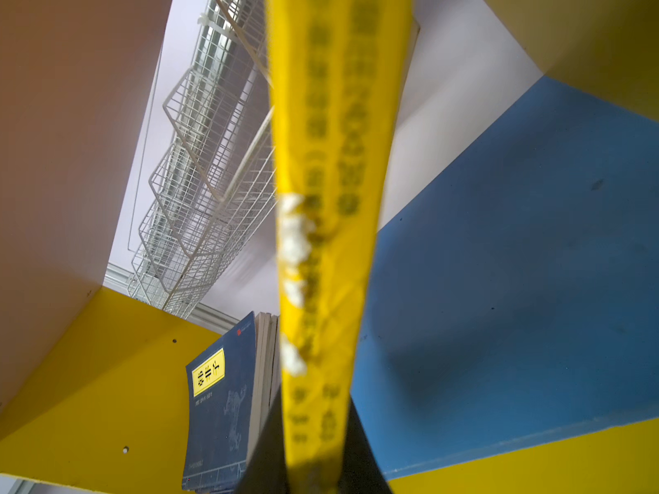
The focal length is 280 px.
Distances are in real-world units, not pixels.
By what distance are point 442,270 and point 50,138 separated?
0.855ft

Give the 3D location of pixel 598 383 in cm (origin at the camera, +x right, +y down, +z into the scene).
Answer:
(11.2, 5.3, 12.6)

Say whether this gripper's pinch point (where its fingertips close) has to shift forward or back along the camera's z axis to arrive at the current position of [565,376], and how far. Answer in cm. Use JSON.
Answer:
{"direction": "forward", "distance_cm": 4.0}

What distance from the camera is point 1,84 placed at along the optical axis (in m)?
0.10

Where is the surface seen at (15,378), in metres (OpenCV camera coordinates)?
(-0.305, 0.120, 0.249)

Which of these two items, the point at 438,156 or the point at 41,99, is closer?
the point at 41,99

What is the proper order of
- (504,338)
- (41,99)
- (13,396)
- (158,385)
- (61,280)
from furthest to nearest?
(158,385) > (13,396) > (61,280) > (504,338) > (41,99)

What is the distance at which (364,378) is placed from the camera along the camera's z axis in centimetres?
23.8

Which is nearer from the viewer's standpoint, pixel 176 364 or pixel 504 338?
pixel 504 338

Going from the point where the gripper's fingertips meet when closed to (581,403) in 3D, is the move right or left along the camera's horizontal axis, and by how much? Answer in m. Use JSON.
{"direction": "right", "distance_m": 0.115}

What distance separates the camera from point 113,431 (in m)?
0.31

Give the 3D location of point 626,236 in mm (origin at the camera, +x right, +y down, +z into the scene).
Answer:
(137, -5, 139)

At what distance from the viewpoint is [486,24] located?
0.27m

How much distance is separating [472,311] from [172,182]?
0.42m

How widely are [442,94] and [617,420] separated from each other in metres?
0.30

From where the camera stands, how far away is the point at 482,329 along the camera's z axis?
0.18 meters

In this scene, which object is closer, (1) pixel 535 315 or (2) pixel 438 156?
(1) pixel 535 315

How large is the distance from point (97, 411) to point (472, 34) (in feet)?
1.83

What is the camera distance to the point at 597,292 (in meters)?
0.14

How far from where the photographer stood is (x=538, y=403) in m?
0.14

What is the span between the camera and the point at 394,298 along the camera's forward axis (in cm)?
24.9

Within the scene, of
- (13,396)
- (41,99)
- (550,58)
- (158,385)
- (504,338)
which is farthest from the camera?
(158,385)

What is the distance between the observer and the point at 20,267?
0.553ft

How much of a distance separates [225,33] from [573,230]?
0.32 meters

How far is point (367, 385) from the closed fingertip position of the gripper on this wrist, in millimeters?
152

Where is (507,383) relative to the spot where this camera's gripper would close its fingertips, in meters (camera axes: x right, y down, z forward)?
(0.100, 0.019, 0.058)

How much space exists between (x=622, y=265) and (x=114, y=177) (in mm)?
352
